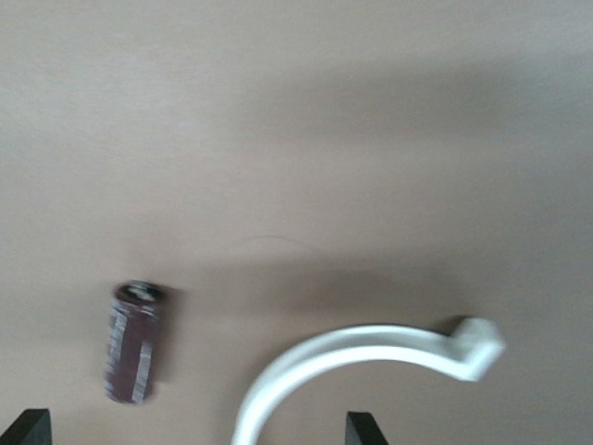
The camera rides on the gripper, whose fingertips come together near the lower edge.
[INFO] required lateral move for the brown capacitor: left
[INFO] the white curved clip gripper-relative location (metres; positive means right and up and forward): [0.13, 0.00, 0.09]
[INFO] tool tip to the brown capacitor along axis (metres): 0.10
